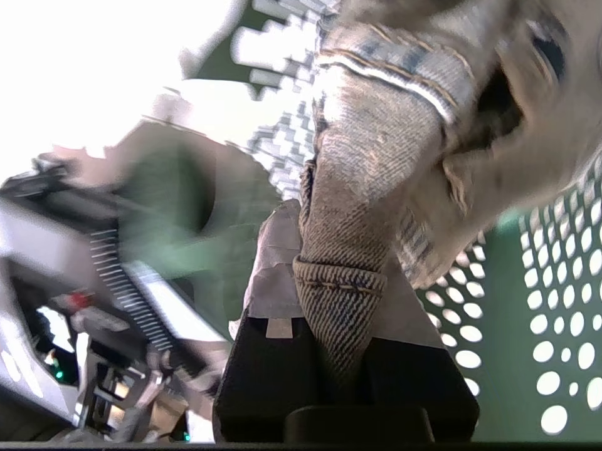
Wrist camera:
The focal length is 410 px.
1. What depth would a depth sensor at the camera report for the spot at pixel (x=250, y=152)? Reply in plain English.
The distance between the lens and the spot at pixel (x=250, y=152) is 58.5 centimetres.
2. Tell me the distance between the camera and the spot at pixel (x=589, y=269). Reply in plain English.
Measured from the camera, the spot at pixel (x=589, y=269) is 31.5 centimetres away.
3. Depth-wise, the spot at pixel (x=236, y=183) or the spot at pixel (x=525, y=227): which comes first? Reply in plain English.
Between the spot at pixel (x=525, y=227) and the spot at pixel (x=236, y=183), the nearer to the camera turns out to be the spot at pixel (x=525, y=227).
4. Which one is more in the foreground, the spot at pixel (x=575, y=252) or the spot at pixel (x=256, y=161)? Reply in plain English.
Between the spot at pixel (x=575, y=252) and the spot at pixel (x=256, y=161), the one that comes first in depth is the spot at pixel (x=575, y=252).
